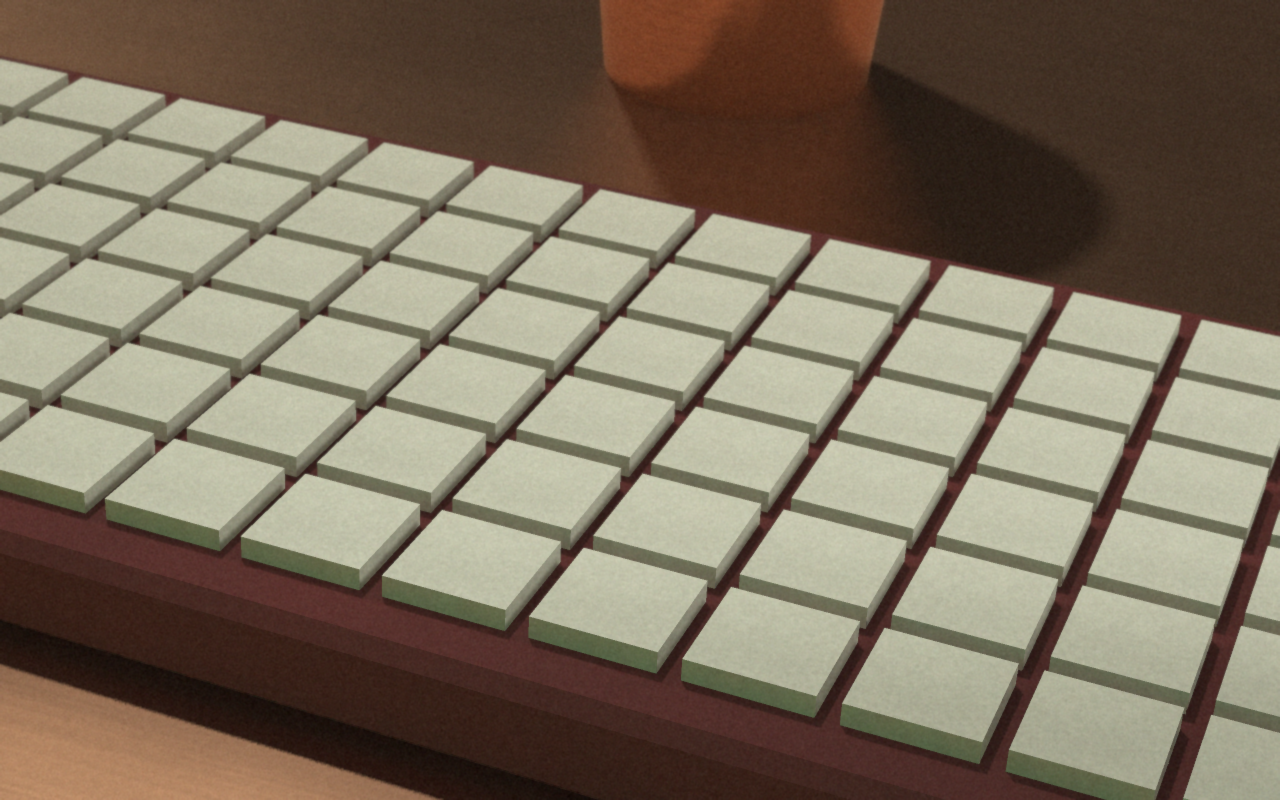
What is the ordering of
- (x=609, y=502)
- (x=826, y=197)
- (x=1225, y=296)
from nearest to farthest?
(x=609, y=502), (x=1225, y=296), (x=826, y=197)

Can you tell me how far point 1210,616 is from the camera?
0.290 m

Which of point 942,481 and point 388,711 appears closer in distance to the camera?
point 388,711

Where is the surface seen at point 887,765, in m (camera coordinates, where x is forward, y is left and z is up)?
(0.265, -0.027, -0.040)

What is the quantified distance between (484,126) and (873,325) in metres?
0.121

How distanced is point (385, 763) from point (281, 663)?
0.017 metres

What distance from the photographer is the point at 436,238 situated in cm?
36.5

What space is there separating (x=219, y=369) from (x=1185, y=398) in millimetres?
131

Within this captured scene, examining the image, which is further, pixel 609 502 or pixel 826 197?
pixel 826 197

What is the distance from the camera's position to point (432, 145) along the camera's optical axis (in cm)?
43.5

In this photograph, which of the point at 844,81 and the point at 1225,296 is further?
the point at 844,81

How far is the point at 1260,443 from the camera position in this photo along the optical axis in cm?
32.3

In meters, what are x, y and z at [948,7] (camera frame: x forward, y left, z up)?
(0.509, -0.065, 0.082)

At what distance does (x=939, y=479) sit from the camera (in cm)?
31.1

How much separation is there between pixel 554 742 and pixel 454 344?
0.081 metres

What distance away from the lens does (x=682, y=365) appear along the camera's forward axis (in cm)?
33.4

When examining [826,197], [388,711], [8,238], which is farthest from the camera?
[826,197]

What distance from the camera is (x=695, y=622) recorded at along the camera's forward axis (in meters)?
0.286

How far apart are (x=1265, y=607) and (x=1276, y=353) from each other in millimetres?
66

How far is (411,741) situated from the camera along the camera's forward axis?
28.3 cm

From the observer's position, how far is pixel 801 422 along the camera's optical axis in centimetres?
32.3

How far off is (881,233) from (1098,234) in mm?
38

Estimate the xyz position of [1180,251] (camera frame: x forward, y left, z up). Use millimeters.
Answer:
(412, -92, 25)
